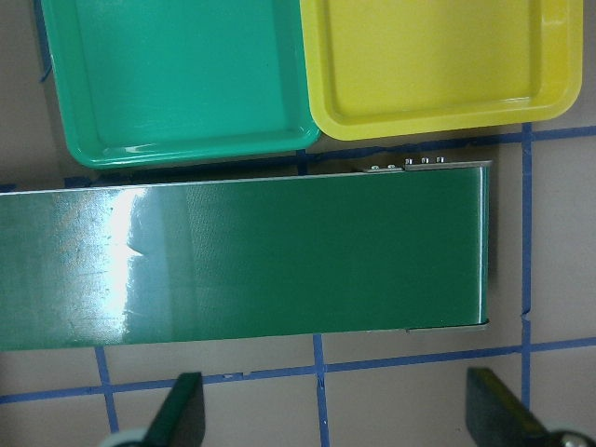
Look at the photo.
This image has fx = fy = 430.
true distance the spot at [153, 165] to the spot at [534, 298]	44.1 cm
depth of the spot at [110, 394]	49.9 cm
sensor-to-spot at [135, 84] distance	43.6 cm
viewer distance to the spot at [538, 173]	45.9 cm
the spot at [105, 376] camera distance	49.5 cm
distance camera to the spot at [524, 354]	49.7 cm
